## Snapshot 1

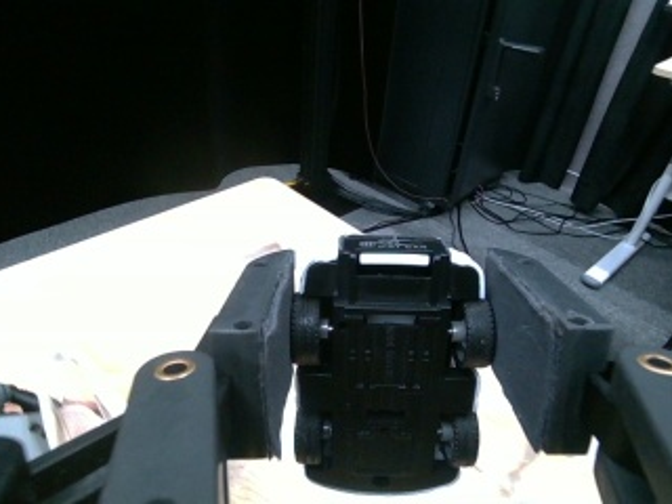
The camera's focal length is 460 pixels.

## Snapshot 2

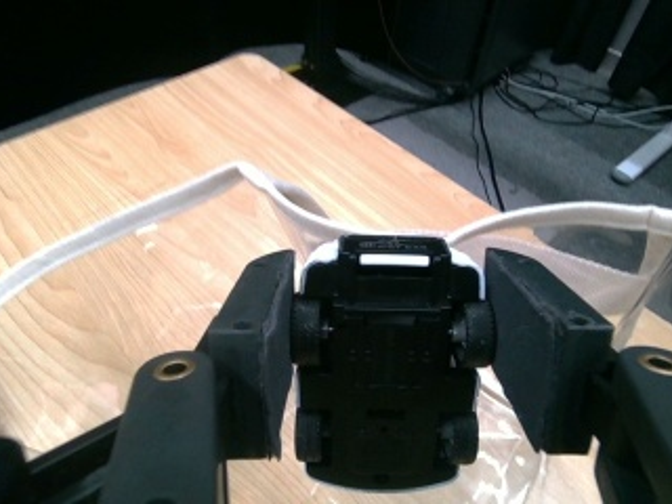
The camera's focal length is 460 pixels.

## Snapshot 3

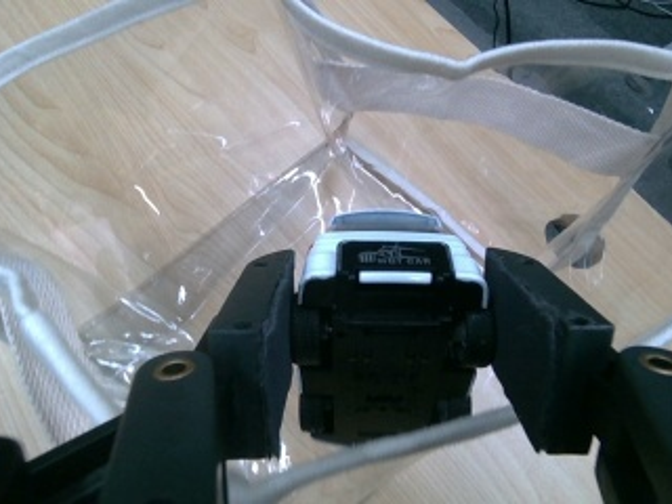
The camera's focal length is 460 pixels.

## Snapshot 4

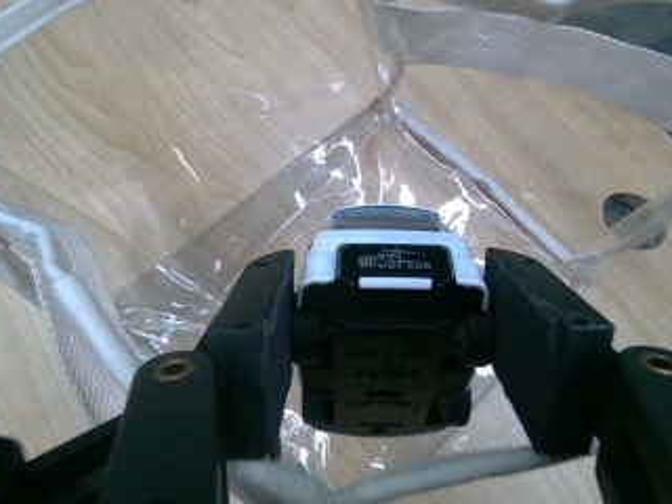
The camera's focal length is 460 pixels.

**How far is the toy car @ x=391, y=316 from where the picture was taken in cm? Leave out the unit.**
9.4

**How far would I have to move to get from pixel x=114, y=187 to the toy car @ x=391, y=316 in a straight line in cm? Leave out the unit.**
26.8

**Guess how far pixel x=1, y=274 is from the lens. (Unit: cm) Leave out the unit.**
18.0

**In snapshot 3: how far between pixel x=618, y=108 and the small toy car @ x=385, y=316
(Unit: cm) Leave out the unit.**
150.0

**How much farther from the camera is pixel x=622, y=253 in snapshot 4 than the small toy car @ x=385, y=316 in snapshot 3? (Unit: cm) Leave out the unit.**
21.9

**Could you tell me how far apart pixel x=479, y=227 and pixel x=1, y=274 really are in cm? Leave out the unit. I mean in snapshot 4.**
26.5

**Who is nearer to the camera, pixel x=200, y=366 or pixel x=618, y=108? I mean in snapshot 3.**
pixel x=200, y=366

